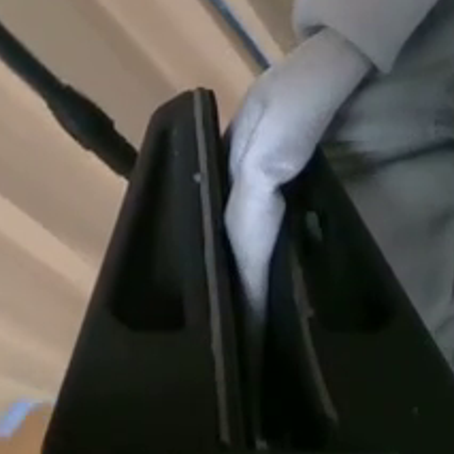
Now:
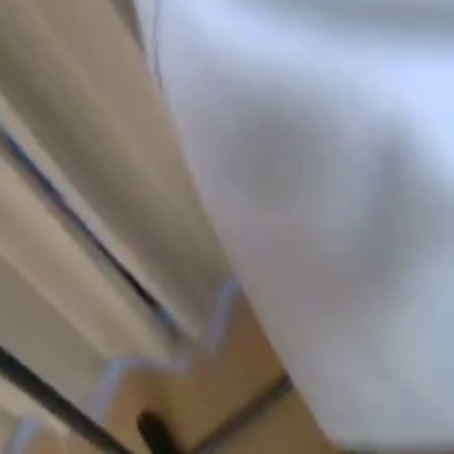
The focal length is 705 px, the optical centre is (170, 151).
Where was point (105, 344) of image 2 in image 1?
hidden
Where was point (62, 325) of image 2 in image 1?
hidden
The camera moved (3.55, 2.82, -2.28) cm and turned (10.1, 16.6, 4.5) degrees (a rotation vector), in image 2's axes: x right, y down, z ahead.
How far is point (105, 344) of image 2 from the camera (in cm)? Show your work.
In image 1: hidden, so can't triangulate
Estimated depth ≈ 127.6 cm
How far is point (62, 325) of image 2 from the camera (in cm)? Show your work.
In image 1: hidden, so can't triangulate
Estimated depth ≈ 121.0 cm
